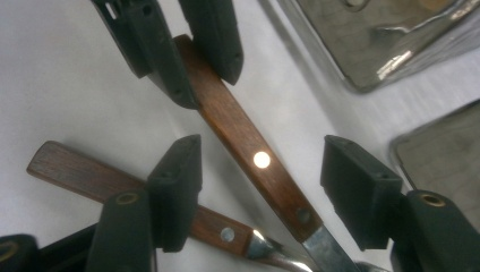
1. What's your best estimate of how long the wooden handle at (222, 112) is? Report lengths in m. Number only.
0.087
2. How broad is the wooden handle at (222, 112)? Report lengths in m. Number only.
0.014
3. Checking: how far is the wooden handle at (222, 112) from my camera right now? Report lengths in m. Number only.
0.099
